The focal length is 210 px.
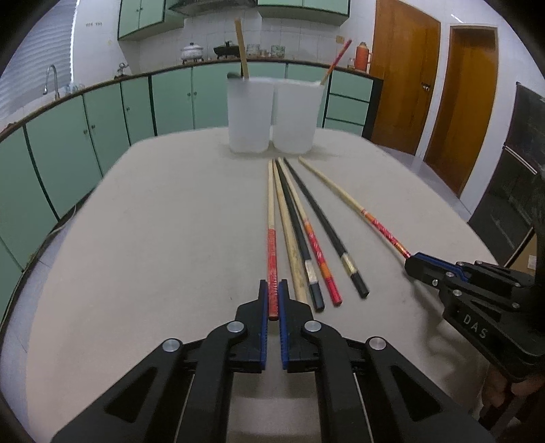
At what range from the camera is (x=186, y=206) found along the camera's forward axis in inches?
8.20

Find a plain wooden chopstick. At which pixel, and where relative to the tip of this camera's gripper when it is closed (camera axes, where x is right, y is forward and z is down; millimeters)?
[290, 238], offset (15, 47, -29)

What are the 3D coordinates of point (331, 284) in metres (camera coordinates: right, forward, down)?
(0.043, 0.144, 0.038)

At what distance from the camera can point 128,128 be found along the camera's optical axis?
1315 millimetres

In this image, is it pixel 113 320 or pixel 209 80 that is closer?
pixel 113 320

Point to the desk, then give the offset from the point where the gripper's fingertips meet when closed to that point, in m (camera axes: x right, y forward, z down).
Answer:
[153, 238], offset (-0.110, 0.041, -0.029)

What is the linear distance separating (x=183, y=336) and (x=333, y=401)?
105 millimetres

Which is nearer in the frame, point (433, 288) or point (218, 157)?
point (433, 288)

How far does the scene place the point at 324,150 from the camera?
1.160ft

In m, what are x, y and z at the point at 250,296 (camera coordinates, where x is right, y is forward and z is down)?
(-0.015, 0.140, 0.044)

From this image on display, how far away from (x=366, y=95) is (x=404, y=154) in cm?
111.9

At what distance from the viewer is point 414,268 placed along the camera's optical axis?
0.15 meters

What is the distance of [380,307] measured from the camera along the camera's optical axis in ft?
0.44

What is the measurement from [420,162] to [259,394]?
279.5 cm

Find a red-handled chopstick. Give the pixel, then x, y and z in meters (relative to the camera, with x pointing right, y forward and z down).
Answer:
[271,245], at (-0.001, 0.165, 0.011)

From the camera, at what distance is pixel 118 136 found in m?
1.20

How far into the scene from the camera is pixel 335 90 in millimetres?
1384

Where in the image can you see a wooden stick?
(240, 47)

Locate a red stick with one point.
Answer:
[337, 59]

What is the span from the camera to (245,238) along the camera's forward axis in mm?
181

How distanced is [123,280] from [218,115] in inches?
74.37

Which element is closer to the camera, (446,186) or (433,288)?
(433,288)
